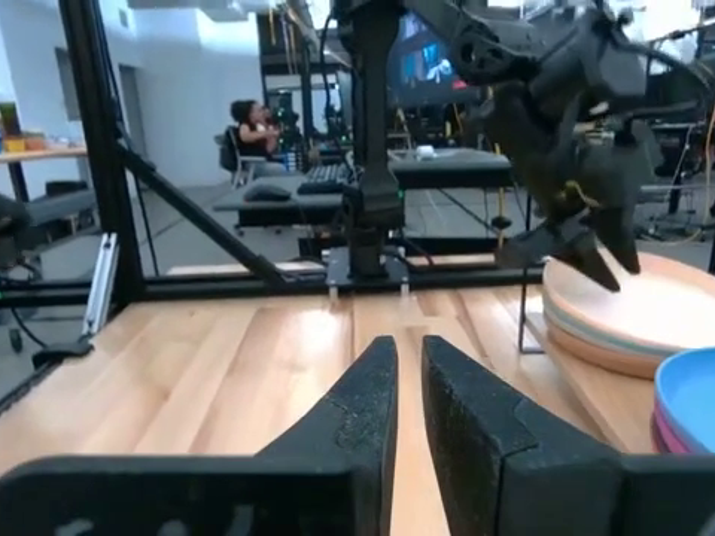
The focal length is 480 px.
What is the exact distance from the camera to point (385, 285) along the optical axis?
0.70 m

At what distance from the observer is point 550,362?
19.43 inches

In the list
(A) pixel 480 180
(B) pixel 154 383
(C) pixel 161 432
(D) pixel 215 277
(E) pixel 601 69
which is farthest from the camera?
(A) pixel 480 180

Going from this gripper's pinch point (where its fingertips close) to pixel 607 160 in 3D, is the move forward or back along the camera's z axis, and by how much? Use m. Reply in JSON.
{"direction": "forward", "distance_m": 0.284}

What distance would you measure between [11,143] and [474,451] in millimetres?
2920

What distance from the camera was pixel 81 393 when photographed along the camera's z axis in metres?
0.47

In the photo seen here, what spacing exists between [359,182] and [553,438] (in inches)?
24.73

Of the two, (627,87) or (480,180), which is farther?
(480,180)

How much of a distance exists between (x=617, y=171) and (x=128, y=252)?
60.7 centimetres

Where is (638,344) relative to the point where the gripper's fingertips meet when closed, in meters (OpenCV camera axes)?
(0.199, 0.039, 0.250)

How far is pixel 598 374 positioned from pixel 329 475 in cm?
40.1

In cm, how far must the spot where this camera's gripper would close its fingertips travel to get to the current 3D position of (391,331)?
47.9

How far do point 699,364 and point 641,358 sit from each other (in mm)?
65

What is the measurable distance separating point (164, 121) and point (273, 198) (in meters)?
3.85

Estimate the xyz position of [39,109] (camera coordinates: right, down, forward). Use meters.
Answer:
(-2.389, -1.193, 3.679)

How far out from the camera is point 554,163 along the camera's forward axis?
413 millimetres

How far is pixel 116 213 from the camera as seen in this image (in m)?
0.66

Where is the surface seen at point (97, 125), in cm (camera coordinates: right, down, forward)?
(-33.6, -18.4, 63.3)

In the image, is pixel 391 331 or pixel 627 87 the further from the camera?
pixel 391 331

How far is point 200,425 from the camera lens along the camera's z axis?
16.37 inches

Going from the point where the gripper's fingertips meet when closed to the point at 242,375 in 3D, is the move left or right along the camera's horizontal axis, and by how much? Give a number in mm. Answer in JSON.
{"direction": "left", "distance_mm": 130}

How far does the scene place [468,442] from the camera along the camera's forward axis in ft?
0.25

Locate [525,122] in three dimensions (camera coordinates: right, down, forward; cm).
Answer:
(14.7, -12.7, 42.0)

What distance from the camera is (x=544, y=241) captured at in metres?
0.41

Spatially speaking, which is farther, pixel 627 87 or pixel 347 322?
pixel 347 322

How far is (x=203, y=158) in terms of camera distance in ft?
14.75

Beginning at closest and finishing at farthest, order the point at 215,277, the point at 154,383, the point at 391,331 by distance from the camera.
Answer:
the point at 154,383 < the point at 391,331 < the point at 215,277
